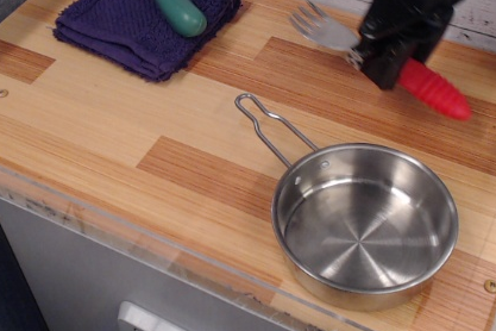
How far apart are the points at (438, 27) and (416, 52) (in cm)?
2.8
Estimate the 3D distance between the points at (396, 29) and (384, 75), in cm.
3.6
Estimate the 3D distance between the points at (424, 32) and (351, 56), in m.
0.065
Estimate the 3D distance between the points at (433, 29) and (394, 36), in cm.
4.3
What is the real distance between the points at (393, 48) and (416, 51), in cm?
5.1
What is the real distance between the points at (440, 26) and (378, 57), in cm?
4.1
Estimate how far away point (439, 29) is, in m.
0.440
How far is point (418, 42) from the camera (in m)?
0.458
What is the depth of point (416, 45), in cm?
46.1
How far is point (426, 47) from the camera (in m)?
0.455
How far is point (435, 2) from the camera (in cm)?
40.9
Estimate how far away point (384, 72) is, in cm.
43.7
